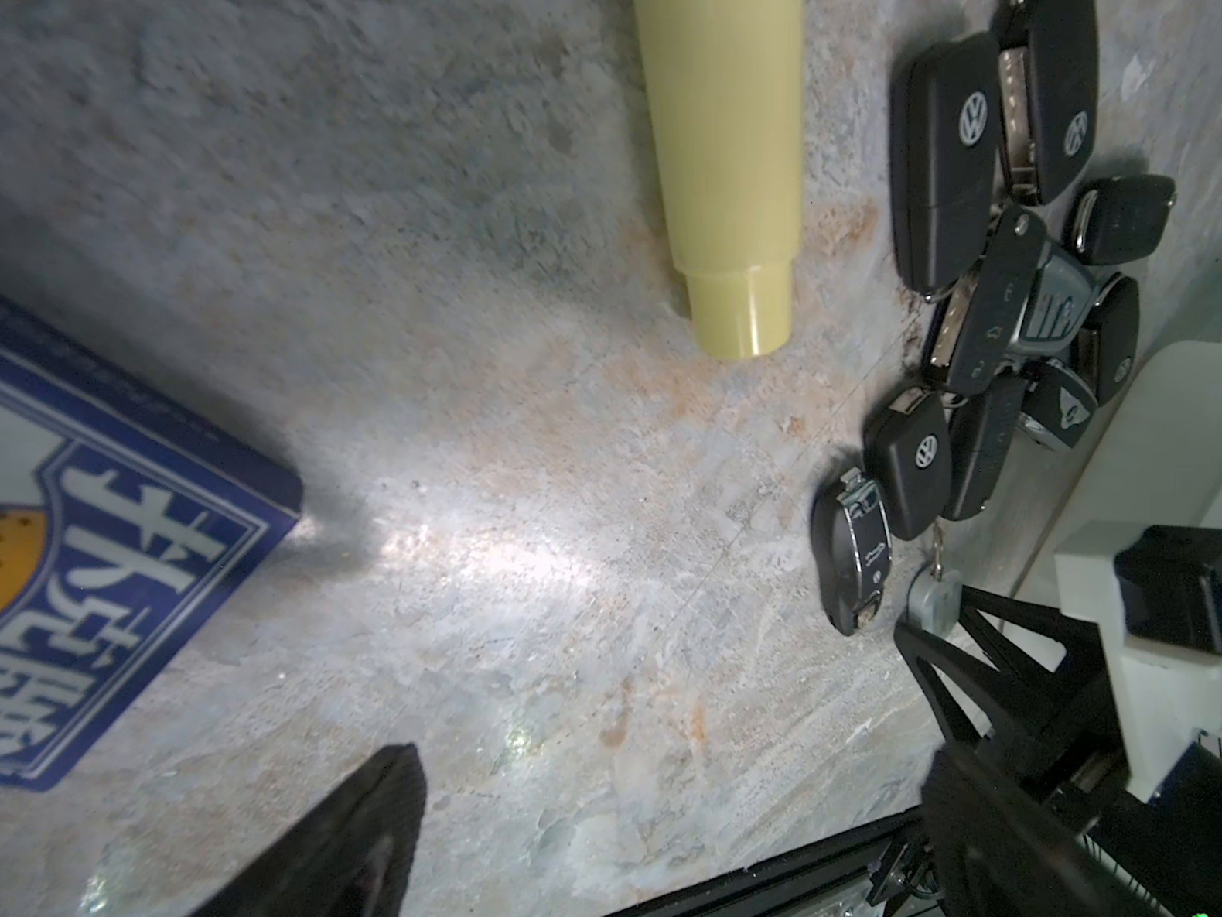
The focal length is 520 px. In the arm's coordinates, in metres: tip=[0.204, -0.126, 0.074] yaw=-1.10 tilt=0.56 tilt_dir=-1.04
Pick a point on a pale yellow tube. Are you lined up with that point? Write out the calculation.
Pale yellow tube: pixel (721, 49)
Going straight down, the gripper lands at: (543, 575)
Gap right in the image ≈ 0.033 m
Gap up in the image ≈ 0.111 m
Image right, in the arm's axes = (cos(yaw), sin(yaw)) = (cos(-1.10), sin(-1.10)) = (0.454, -0.891)
Image up, in the arm's axes = (-sin(yaw), cos(yaw)) = (0.891, 0.454)
Move = gap right × image right + gap up × image up = 0.033 × (0.454, -0.891) + 0.111 × (0.891, 0.454) = (0.114, 0.021) m
New position = tip + move = (0.204, -0.126) + (0.114, 0.021) = (0.318, -0.105) m
Length of the move = √(0.114² + 0.021²) = 0.116 m
Lined up (within 0.02 m)? 0.116 ≥ 0.02, so no
